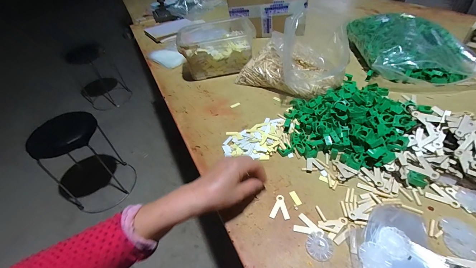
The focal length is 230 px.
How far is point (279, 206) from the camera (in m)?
0.385
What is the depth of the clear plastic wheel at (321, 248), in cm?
33.3
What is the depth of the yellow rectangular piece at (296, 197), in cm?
40.0
